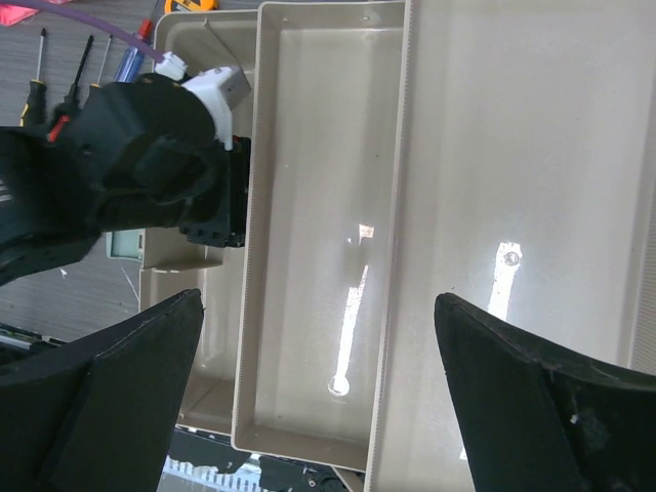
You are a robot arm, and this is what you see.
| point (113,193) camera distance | 24.4 centimeters |
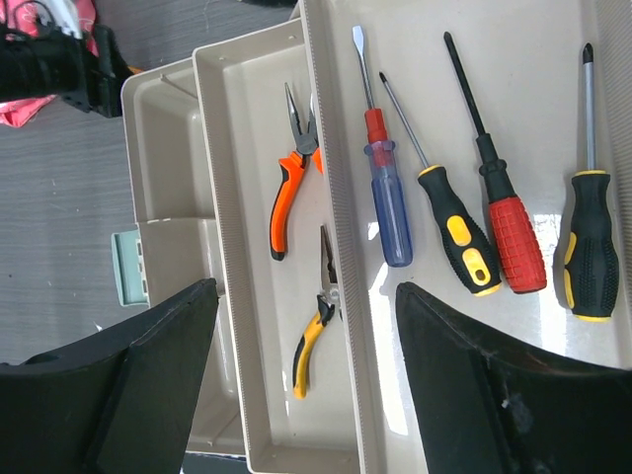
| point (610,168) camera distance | 21.7 centimeters |
